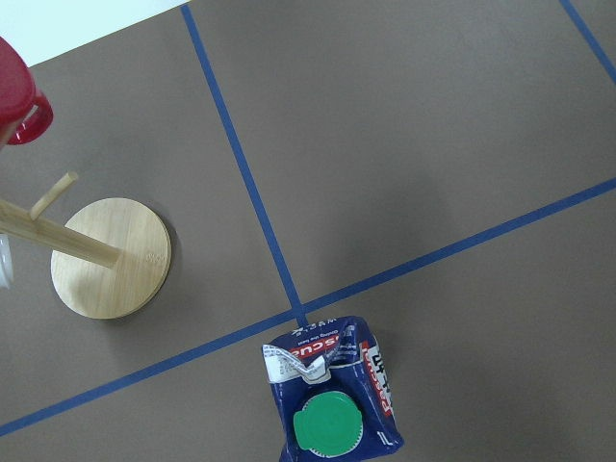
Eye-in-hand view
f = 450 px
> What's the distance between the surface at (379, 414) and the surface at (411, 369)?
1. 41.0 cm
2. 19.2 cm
2.
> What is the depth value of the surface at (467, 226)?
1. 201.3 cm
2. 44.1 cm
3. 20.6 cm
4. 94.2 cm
2.
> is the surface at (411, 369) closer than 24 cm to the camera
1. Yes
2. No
2.
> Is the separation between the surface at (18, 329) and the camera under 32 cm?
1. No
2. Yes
1.
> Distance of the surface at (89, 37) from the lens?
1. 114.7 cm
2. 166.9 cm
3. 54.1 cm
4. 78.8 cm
3.
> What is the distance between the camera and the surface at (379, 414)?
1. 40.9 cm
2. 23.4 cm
2.
